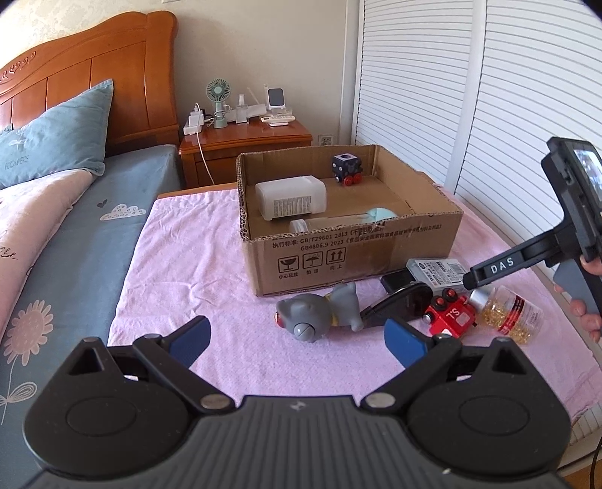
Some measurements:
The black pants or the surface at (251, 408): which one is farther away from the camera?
I can't tell, because I don't see any black pants.

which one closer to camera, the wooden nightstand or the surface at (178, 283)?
In the comparison between the wooden nightstand and the surface at (178, 283), the closer to the camera is the surface at (178, 283).

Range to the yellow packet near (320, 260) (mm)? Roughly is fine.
The camera can't see the yellow packet from here.

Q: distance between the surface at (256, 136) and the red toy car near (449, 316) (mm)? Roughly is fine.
Straight-line distance, the surface at (256, 136) to the red toy car near (449, 316): 875 mm.

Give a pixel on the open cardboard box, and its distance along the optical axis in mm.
(349, 259), 283 mm

